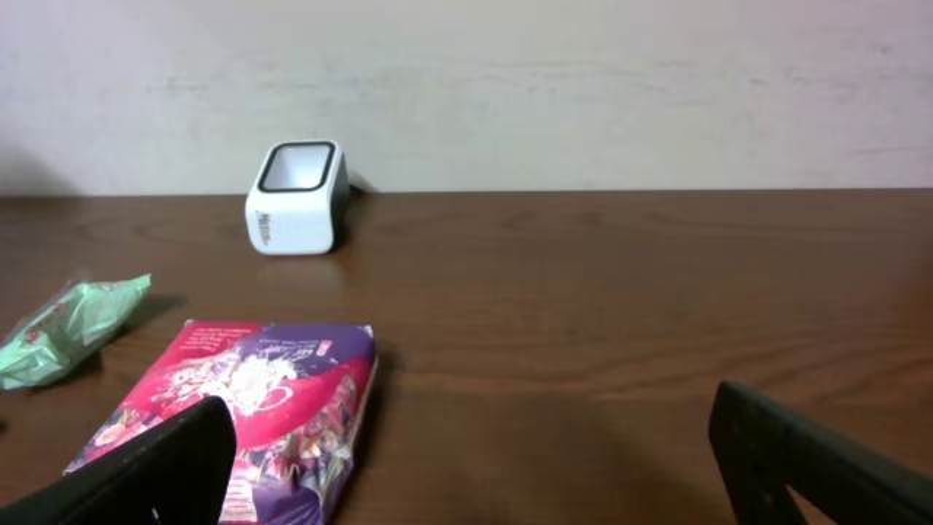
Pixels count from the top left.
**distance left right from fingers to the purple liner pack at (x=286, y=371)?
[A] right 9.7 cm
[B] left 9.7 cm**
B

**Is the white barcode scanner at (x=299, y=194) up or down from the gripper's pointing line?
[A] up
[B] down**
B

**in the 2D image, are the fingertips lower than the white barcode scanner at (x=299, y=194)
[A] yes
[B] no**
A

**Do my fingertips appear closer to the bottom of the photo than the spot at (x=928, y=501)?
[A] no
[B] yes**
A

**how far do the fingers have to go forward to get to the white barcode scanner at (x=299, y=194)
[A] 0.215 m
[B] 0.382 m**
B

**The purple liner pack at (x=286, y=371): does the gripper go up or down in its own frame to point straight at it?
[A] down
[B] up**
A

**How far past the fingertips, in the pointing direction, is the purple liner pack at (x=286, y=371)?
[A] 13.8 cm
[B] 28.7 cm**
A

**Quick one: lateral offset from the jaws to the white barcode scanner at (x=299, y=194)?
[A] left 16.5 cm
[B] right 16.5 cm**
A

